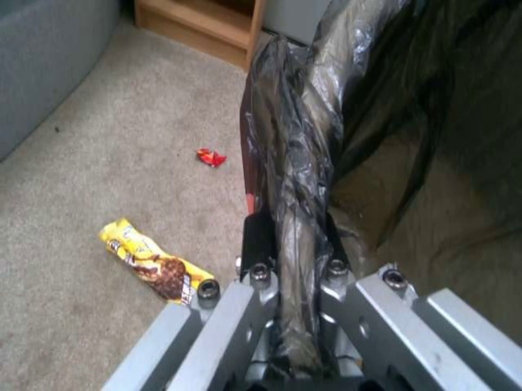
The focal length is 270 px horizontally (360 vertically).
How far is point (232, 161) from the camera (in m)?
0.687
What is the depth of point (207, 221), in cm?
56.4
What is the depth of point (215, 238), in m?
0.547
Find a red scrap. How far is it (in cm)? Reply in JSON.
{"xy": [212, 157], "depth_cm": 66.5}
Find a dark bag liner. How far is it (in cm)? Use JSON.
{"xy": [296, 180], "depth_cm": 11.5}
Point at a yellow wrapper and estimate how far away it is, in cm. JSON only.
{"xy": [154, 267], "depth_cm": 46.2}
